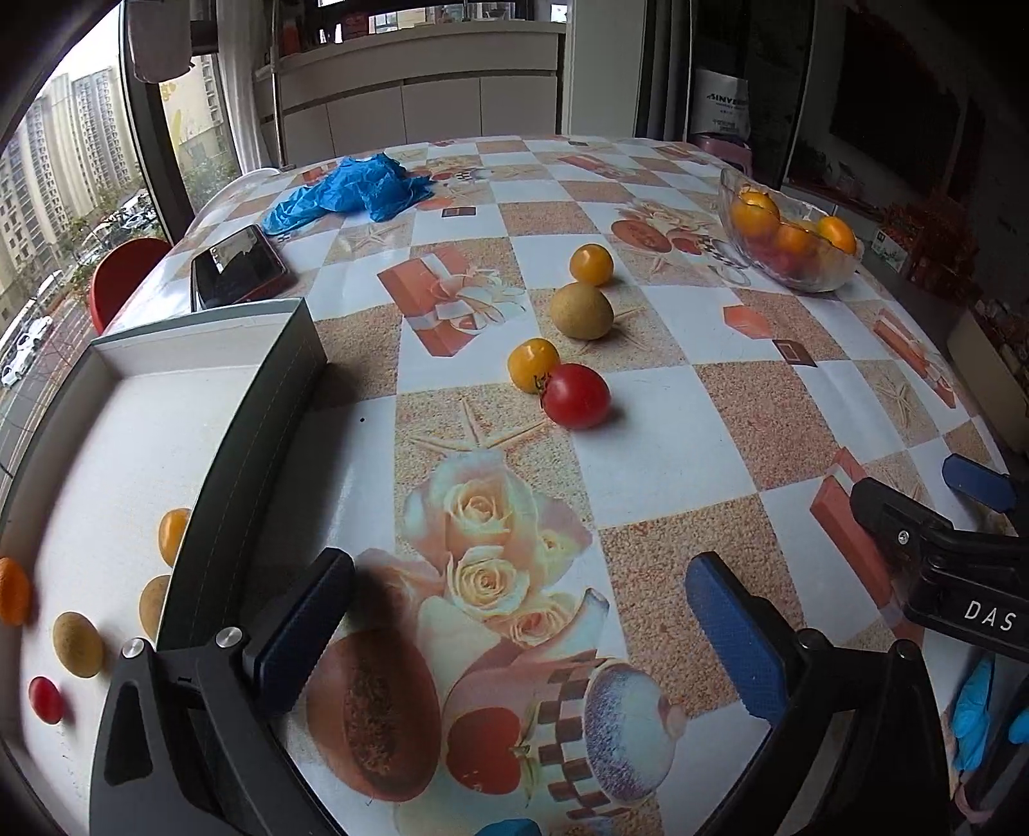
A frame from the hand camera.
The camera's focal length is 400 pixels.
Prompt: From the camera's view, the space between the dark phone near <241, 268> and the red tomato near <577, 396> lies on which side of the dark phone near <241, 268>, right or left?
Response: right

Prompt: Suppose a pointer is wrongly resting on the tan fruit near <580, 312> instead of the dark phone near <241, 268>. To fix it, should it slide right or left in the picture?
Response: left

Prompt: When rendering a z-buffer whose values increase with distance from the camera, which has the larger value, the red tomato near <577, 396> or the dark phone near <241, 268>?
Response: the dark phone

